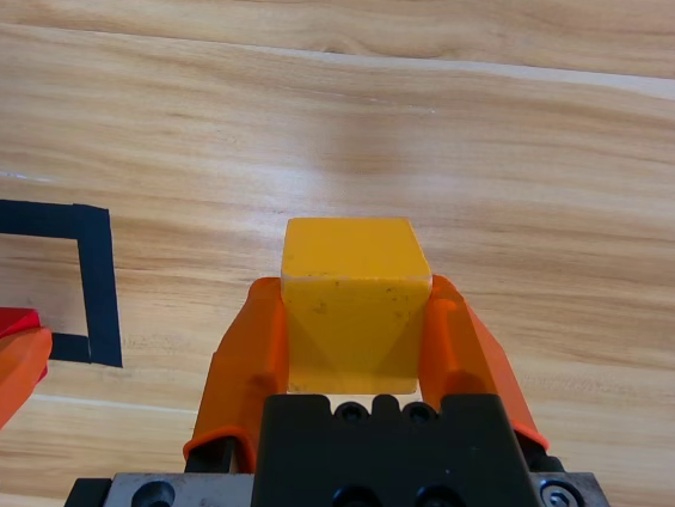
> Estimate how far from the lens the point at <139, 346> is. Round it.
0.28 metres
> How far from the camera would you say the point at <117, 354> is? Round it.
0.28 metres
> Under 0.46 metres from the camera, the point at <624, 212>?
Yes
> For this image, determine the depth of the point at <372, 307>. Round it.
0.13 metres
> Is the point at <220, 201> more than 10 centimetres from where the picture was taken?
Yes
